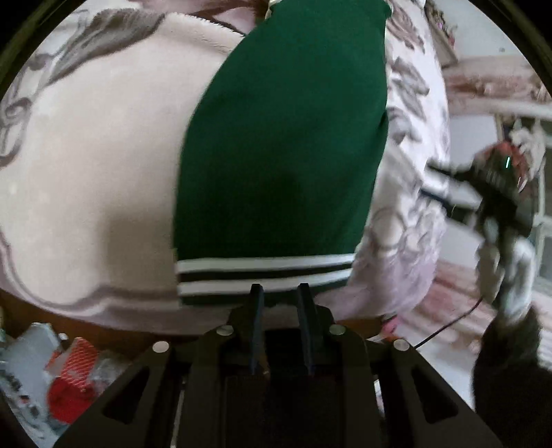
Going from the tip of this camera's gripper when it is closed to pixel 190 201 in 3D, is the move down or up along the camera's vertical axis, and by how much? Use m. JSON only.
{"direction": "up", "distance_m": 0.064}

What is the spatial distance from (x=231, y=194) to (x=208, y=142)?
5.4cm

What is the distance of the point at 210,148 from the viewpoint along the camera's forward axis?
175mm

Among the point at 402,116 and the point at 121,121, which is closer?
the point at 121,121

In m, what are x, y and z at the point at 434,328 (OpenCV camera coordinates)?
(1.016, 0.621, 1.008)

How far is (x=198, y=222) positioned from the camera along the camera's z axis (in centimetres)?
19.0

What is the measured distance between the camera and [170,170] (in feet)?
0.532

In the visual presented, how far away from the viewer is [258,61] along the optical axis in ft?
0.551

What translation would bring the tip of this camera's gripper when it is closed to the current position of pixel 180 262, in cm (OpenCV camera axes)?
(-9.5, -0.6, 6.1)

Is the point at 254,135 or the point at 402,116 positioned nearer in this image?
the point at 254,135

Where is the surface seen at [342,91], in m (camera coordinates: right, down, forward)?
(0.081, -0.179, 0.217)

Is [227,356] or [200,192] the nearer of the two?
[227,356]

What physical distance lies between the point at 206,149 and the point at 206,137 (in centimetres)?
1.2

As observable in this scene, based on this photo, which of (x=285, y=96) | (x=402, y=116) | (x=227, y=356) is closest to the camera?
(x=227, y=356)

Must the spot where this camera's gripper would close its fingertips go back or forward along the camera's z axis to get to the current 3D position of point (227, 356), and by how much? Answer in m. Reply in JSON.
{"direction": "back", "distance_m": 0.063}

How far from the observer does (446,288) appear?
95.3cm

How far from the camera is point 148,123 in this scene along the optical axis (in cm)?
14.2

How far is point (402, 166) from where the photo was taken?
0.329 meters

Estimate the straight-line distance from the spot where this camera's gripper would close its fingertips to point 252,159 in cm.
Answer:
12.5

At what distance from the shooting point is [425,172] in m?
0.383

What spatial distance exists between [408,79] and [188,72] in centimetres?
45.6

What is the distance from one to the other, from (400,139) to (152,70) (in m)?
0.389

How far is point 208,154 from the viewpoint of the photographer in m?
0.176

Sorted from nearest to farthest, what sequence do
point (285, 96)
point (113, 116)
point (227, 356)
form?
point (227, 356), point (113, 116), point (285, 96)

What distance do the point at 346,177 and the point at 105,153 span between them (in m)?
0.263

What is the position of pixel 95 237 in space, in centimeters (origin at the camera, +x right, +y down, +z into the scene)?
(-16.5, 0.4, 13.9)

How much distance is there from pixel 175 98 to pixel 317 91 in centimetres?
15.4
